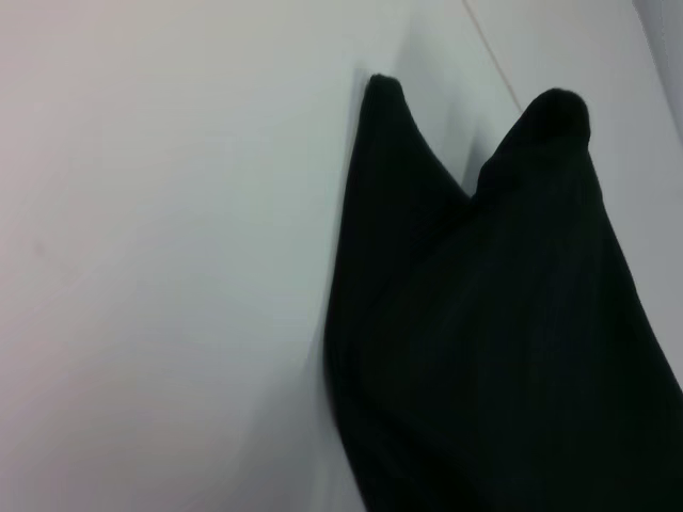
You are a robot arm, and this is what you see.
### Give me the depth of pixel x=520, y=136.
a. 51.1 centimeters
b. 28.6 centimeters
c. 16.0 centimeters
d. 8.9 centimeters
b.

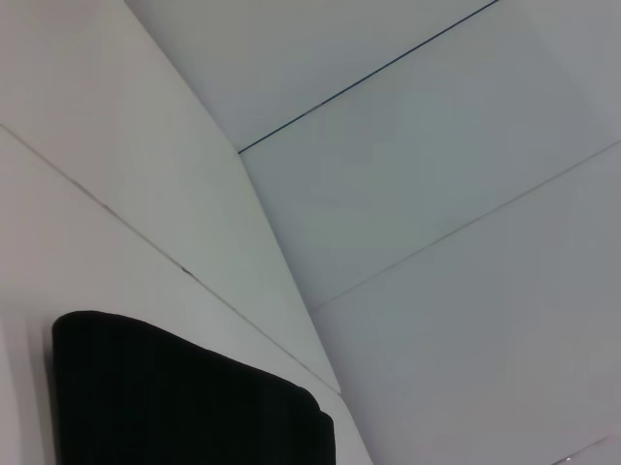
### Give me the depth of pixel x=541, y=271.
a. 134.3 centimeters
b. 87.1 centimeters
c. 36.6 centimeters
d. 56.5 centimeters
b.

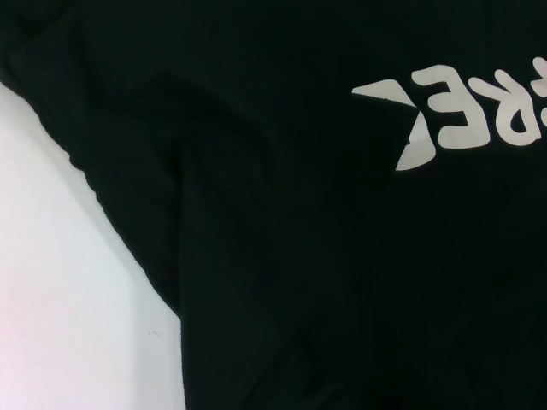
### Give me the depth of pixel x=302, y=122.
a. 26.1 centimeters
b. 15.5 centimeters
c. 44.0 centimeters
a.

